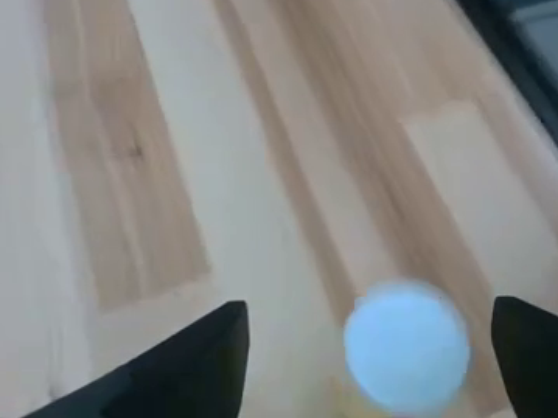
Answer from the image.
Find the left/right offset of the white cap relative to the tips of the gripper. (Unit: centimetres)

right by 0.8 centimeters

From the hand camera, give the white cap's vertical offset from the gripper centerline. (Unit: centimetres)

down by 0.1 centimeters

